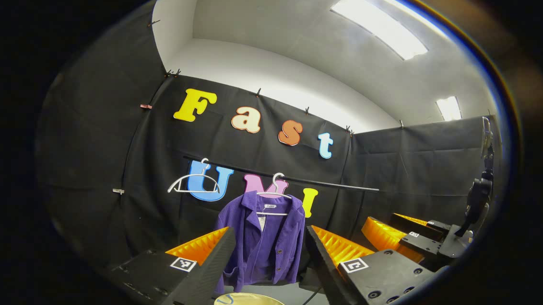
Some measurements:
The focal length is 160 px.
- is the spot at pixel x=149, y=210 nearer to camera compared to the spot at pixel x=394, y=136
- Yes.
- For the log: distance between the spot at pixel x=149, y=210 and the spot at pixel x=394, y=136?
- About 212.8 cm.
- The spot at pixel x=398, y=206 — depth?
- About 77.1 cm.
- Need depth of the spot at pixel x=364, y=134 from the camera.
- About 120.5 cm.
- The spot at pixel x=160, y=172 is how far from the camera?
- About 91.0 cm.
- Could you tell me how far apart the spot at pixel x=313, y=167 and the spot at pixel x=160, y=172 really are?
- About 126.0 cm.
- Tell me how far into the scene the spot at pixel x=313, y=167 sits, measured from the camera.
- About 130.9 cm.
